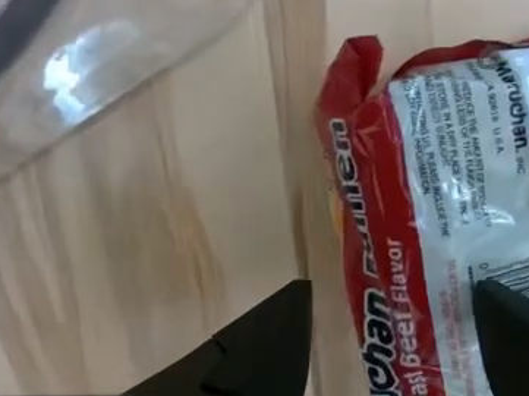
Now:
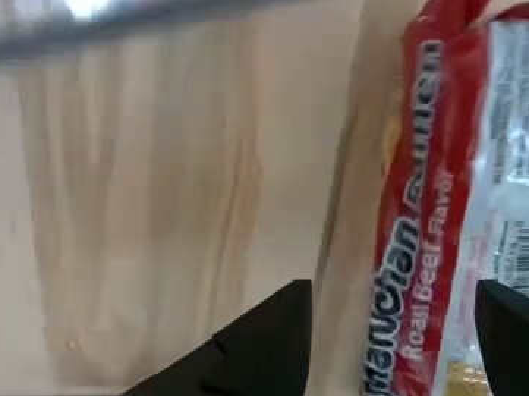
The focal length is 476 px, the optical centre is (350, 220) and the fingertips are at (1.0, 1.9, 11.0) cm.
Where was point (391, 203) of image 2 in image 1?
[355, 277]
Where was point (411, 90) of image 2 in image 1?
[335, 168]
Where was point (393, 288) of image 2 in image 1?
[381, 361]
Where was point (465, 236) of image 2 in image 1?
[432, 295]
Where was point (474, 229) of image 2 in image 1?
[438, 285]
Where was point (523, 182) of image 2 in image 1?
[474, 225]
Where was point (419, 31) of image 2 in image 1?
[324, 113]
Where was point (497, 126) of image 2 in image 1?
[427, 181]
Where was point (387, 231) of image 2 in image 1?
[360, 304]
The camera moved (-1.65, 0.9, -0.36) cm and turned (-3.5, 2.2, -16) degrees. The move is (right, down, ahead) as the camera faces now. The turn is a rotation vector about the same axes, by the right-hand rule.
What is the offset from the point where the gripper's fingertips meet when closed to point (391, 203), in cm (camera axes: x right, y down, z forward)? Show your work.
In image 1: (355, 277)
Lens distortion: small
Without the rotation = (355, 277) rotated by (3.5, -2.2, 16) degrees = (325, 245)
Parallax in x = 325 - 391 = -66 px
Pixels from centre = 325 - 350 = -25 px
Depth = (focal length * move right - pixels from centre * move ahead) / parallax = (476 * (-1.65) - (-25) * (-0.36)) / (-66) = (-785.4 - 9) / (-66) = -794.4 / (-66) = 12.0 cm
Right of the camera = (x - centre x) * depth / focal length = (391 - 350) * 12.0 / 476 = 1.0 cm
Down from the camera = (y - centre y) * depth / focal length = (203 - 220) * 12.0 / 476 = -0.4 cm
Offset = (right, down, depth) - fingertips = (1.0, -0.4, 12.0) - (1.0, 1.9, 11.0) = (0.0, -2.3, 1.0) cm
Would closing now pinch that exact spot? no
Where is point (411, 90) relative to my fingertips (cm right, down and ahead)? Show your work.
In image 1: (335, 168)
Lens distortion: small
Without the rotation = (335, 168) rotated by (3.5, -2.2, 16) degrees = (336, 134)
Parallax in x = 336 - 411 = -75 px
Pixels from centre = 336 - 350 = -14 px
Depth = (focal length * move right - pixels from centre * move ahead) / parallax = (476 * (-1.65) - (-14) * (-0.36)) / (-75) = (-785.4 - 5.04) / (-75) = -790.44 / (-75) = 10.5 cm
Right of the camera = (x - centre x) * depth / focal length = (411 - 350) * 10.5 / 476 = 1.3 cm
Down from the camera = (y - centre y) * depth / focal length = (90 - 220) * 10.5 / 476 = -2.9 cm
Offset = (right, down, depth) - fingertips = (1.3, -2.9, 10.5) - (1.0, 1.9, 11.0) = (0.3, -4.8, -0.5) cm
Would closing now pinch that exact spot? no
